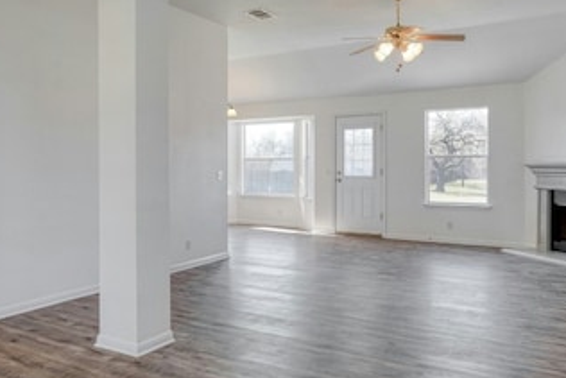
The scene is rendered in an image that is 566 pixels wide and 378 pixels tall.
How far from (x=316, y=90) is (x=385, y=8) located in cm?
371

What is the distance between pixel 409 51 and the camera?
207 inches

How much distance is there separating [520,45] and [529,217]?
2.60 meters

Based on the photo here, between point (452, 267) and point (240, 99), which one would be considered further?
point (240, 99)

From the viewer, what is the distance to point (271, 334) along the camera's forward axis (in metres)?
4.01

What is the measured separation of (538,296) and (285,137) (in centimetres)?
598

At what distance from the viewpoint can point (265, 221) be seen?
1076 cm

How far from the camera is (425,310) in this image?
483 cm

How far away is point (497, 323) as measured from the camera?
4536 millimetres

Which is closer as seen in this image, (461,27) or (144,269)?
(144,269)

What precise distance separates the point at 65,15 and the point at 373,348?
3.75 m

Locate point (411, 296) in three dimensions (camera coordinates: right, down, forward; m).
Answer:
(1.15, 0.99, 5.32)

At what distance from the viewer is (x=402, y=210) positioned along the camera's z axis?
9.32 metres

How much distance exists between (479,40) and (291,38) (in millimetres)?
2329

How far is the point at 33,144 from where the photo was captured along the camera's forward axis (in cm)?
434

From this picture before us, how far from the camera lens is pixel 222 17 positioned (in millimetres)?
6106

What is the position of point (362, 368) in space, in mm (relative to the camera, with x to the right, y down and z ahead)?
(460, 1078, 3443)

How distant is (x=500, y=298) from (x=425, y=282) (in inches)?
30.9

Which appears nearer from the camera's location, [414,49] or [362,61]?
[414,49]

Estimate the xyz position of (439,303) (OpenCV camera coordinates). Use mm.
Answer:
(1345, 999, 5087)

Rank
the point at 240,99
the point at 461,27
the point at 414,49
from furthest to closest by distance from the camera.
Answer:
the point at 240,99 > the point at 461,27 > the point at 414,49

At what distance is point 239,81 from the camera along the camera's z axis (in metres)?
9.50

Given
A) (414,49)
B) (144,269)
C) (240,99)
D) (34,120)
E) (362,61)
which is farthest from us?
(240,99)
